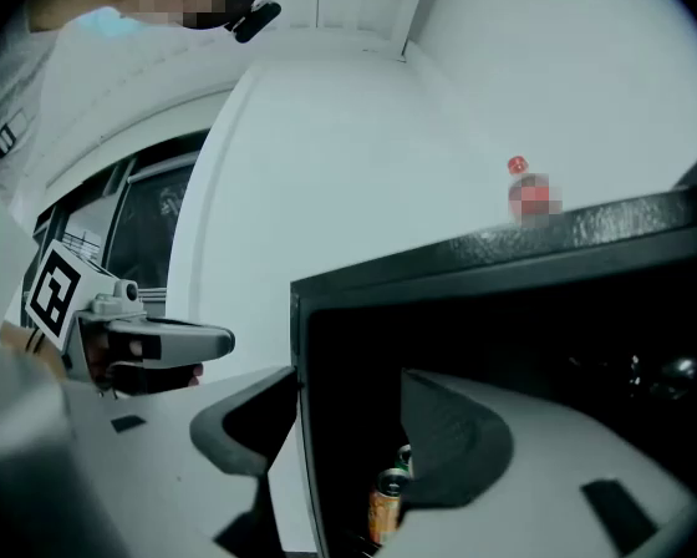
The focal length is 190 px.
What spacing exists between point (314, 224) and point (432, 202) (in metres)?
0.399

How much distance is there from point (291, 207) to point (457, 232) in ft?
1.760

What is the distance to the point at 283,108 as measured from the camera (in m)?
0.613

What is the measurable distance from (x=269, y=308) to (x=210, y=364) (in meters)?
0.239

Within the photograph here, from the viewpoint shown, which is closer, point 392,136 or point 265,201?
point 265,201

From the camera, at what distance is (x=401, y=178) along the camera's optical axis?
57.9 centimetres

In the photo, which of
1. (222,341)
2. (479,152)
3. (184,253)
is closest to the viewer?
(222,341)

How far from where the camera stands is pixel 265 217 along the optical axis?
0.514 meters

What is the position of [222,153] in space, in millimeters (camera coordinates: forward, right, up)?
(535, -467, 461)

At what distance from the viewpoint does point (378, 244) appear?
1.724 feet

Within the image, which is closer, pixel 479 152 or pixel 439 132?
pixel 479 152

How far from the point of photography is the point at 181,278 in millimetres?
434

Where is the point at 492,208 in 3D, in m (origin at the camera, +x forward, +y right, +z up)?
(0.514, 0.484, 0.236)

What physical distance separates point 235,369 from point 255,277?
0.257 metres

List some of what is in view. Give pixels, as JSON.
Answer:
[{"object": "can", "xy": [386, 503]}]

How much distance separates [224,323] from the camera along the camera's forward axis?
17.68 inches

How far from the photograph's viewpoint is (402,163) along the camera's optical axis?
593 millimetres

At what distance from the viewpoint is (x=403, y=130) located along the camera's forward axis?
0.634 m
